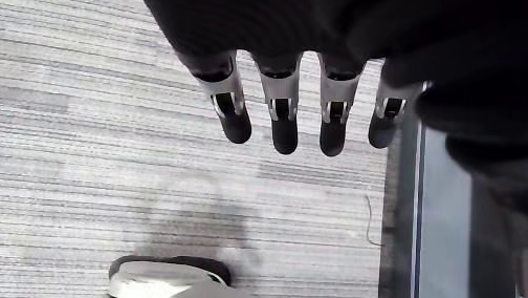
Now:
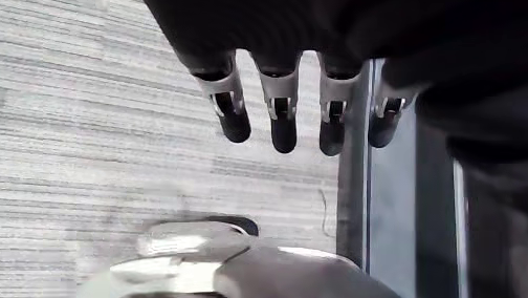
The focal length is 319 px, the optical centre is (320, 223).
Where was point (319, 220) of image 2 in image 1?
[363, 227]
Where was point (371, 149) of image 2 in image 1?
[423, 154]
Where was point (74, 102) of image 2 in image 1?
[131, 108]
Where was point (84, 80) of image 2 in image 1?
[140, 86]
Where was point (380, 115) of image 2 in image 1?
on the gripper
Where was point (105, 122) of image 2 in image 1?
[159, 127]
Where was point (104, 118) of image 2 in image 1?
[158, 123]
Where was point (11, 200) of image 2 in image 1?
[73, 203]
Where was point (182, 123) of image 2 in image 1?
hidden
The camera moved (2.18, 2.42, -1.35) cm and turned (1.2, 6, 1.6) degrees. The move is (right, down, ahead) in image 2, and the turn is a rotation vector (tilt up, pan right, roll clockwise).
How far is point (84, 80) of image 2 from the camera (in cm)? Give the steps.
In image 1: (140, 86)
Lens distortion: small
With the camera's turn undone = (140, 86) rotated by (-1.2, -6, -1.6) degrees = (91, 91)
Shift in y = 91 − 80 = 11 px
Pixels from centre = 91 − 223 = -132 px
Depth = (focal length × move down − pixels from centre × move ahead) ÷ shift = (319 × 2.42 − (-132) × (-1.35)) ÷ 11 = (771.98 − 178.2) ÷ 11 = 593.78 ÷ 11 = 54.0 cm
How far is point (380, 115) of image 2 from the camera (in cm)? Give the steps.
In image 1: it moves with the camera, so can't triangulate
Depth by eye ≈ 13.4 cm
